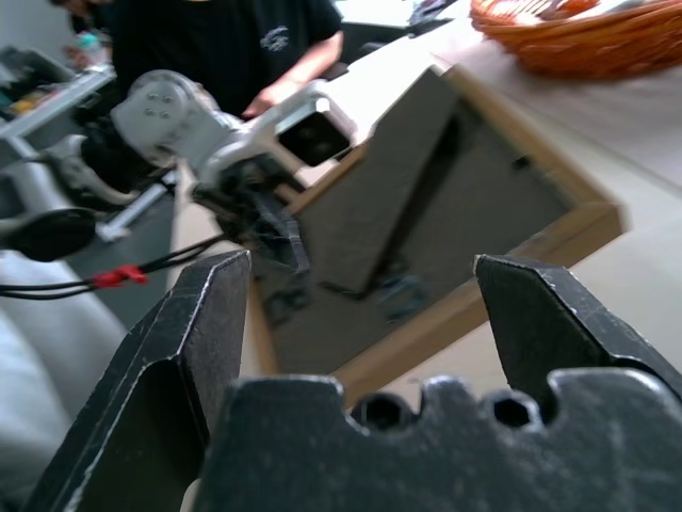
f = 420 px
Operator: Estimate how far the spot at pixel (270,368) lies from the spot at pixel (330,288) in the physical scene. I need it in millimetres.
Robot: Around 57 mm.
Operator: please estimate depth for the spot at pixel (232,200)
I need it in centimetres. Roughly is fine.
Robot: Around 29 cm.
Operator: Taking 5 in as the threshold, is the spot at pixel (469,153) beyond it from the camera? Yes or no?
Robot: Yes.
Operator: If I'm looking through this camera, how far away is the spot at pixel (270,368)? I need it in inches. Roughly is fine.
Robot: Around 9 in.
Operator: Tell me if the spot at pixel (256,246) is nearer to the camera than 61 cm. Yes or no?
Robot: Yes.
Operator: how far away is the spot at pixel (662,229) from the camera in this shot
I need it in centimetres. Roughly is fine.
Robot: Around 24 cm.
